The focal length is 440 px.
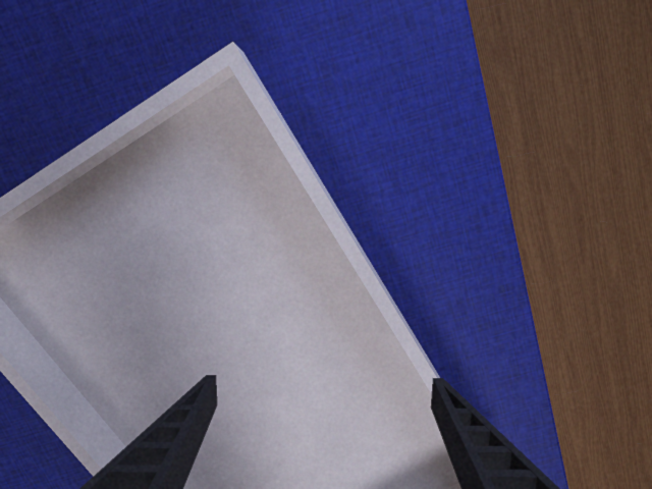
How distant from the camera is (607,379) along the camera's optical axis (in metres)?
1.240

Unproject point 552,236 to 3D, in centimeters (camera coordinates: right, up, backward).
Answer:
(58.0, 2.0, -113.7)

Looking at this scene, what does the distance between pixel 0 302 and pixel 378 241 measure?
233 millimetres

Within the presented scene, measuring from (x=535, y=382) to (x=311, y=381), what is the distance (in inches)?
5.83

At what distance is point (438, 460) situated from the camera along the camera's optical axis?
0.304 meters

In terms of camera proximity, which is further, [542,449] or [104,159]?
[542,449]

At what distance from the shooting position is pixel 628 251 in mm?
1149

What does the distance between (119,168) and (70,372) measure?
0.137m

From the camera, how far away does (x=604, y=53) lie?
1030mm

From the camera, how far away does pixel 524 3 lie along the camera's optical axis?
1003mm

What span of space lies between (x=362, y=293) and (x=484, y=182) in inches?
3.86

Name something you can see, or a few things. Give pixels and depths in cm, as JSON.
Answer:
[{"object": "tray", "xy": [212, 288], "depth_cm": 27.2}]

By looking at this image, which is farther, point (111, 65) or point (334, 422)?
point (334, 422)

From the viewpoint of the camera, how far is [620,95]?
3.456ft

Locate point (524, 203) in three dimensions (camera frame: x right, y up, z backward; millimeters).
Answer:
(497, 104, -1115)

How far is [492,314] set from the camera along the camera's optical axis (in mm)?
281

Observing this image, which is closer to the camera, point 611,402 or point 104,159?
point 104,159

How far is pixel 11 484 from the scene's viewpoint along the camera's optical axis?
309mm
